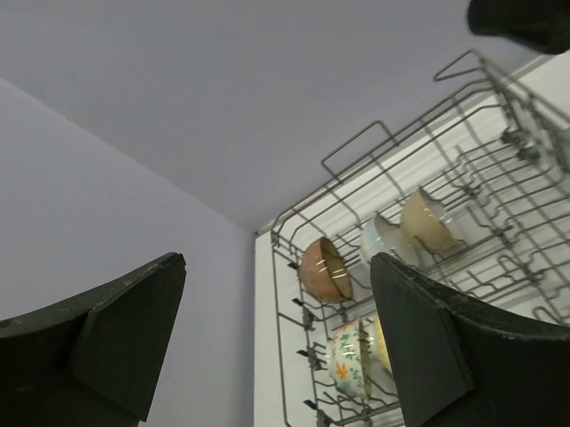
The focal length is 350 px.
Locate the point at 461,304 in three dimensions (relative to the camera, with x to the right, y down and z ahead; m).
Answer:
(0.043, 0.021, 0.086)

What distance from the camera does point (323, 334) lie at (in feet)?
2.27

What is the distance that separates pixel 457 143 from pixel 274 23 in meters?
0.44

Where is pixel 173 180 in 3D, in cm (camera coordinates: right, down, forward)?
(-30.7, -10.3, 93.5)

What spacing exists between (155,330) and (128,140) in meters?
0.82

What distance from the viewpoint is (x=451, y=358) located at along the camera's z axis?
0.243 ft

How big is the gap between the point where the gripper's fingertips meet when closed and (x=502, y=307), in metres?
0.50

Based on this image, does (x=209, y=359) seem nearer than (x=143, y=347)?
No

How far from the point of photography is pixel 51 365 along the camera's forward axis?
6.8cm

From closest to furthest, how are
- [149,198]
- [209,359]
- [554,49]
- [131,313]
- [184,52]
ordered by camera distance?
[131,313], [554,49], [184,52], [209,359], [149,198]

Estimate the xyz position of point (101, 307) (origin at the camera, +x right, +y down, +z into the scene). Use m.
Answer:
(-0.046, 0.022, 0.086)

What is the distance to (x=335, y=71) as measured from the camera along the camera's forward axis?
0.73m

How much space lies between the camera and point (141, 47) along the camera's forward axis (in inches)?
26.81

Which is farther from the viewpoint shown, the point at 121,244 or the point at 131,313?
the point at 121,244

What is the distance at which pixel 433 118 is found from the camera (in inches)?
24.49

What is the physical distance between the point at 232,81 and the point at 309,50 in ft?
0.57

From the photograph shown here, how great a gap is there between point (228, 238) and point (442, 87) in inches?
26.38

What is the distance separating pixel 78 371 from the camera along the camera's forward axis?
0.08 meters

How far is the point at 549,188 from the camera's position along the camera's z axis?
0.56 m

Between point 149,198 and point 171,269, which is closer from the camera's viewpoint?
point 171,269

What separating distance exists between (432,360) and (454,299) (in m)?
0.02

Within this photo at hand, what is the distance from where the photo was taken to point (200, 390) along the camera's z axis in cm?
71.6

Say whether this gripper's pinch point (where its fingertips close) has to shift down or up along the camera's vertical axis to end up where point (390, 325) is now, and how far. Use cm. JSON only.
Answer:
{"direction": "down", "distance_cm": 2.0}

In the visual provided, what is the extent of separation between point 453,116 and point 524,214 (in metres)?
0.30

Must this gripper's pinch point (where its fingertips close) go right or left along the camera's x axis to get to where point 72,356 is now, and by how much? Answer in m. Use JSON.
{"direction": "left", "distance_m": 0.041}

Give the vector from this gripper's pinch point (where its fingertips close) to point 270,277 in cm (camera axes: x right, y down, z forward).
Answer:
(-4.0, 14.1, 77.6)

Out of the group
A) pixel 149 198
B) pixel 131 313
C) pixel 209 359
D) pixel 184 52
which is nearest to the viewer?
pixel 131 313
